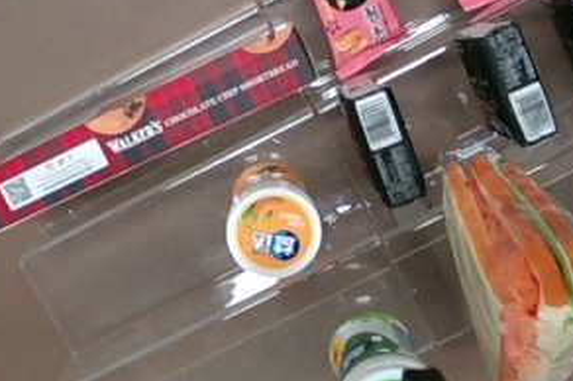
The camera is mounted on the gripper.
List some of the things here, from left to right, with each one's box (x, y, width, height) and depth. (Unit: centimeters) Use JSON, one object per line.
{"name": "orange white bottle", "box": [226, 161, 96, 118], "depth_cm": 43.5}
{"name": "small black box", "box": [341, 77, 85, 131], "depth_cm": 45.2}
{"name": "small black box", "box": [457, 22, 100, 123], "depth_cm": 44.5}

